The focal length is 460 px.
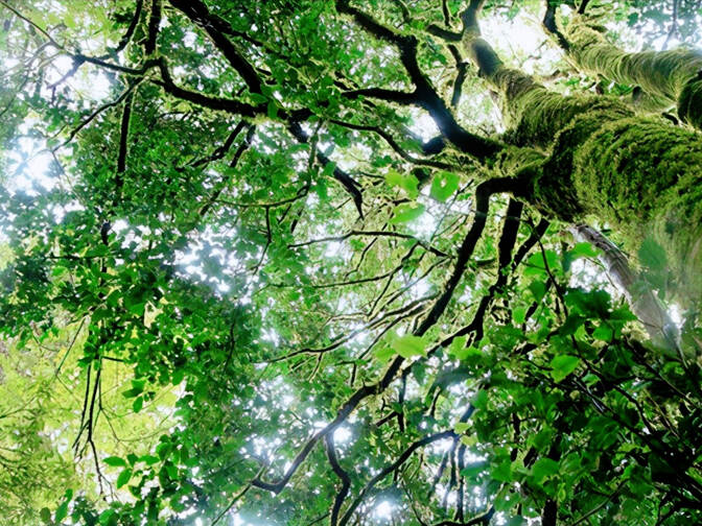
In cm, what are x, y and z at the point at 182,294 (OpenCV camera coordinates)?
(-95, 18, 267)

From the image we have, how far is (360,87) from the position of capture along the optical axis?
12.9ft

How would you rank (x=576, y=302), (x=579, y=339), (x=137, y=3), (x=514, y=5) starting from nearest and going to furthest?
1. (x=576, y=302)
2. (x=579, y=339)
3. (x=137, y=3)
4. (x=514, y=5)

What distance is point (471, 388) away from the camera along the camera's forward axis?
4.18 feet

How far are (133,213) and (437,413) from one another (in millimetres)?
3406

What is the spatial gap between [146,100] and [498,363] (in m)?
4.03

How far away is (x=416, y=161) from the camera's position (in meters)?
3.34

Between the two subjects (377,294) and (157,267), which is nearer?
(157,267)

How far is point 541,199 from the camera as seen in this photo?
2.54 m

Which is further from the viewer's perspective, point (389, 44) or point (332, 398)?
point (389, 44)

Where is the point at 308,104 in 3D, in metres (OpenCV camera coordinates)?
(-0.23, -0.86, 2.50)

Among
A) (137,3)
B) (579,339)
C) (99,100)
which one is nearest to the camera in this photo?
(579,339)

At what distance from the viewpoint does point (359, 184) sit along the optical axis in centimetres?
532

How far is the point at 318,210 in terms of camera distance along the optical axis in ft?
15.9

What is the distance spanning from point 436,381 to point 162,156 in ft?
10.7

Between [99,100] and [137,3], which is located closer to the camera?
[137,3]

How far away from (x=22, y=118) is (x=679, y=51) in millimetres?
5127

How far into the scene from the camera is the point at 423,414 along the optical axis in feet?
11.4

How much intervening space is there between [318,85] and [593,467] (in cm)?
221

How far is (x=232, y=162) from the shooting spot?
4.14 m

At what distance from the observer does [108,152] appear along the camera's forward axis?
398 centimetres

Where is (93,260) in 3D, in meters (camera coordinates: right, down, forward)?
(-1.51, -0.02, 2.80)

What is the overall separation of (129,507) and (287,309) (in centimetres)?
230
